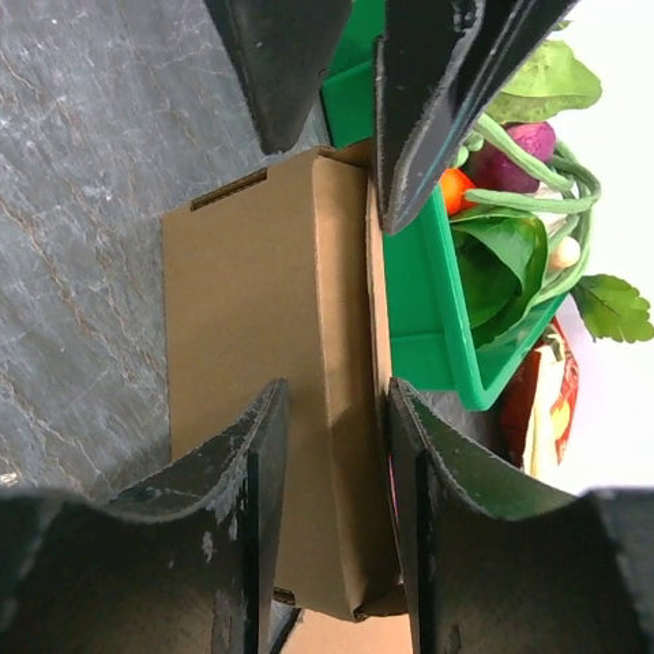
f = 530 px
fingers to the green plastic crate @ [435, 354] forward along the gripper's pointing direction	0.099 m.
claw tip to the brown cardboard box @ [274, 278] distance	0.038 m.
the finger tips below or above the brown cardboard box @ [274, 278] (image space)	Below.
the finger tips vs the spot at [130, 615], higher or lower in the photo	Higher.
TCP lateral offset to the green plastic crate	Right: 0.055 m.
